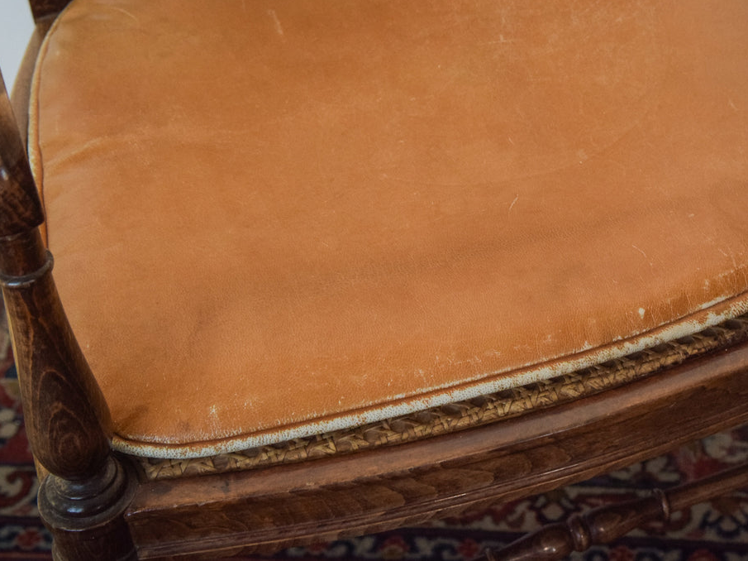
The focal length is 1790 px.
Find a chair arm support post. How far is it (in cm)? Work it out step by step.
Pixel: (50, 364)
Edges: (14, 237), (83, 478)
Apparent span = sqrt((83 - 14)^2 + (478 - 237)^2) = 251 px
Real span ≈ 10.2 cm
Distance from the camera = focal length * real span / apparent span = 1790 * 10.2 / 251 = 72.7 cm
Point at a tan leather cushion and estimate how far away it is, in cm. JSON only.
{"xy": [446, 155], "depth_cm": 85.9}
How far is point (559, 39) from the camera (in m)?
0.936
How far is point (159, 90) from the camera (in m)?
0.902
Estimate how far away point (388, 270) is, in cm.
80.3
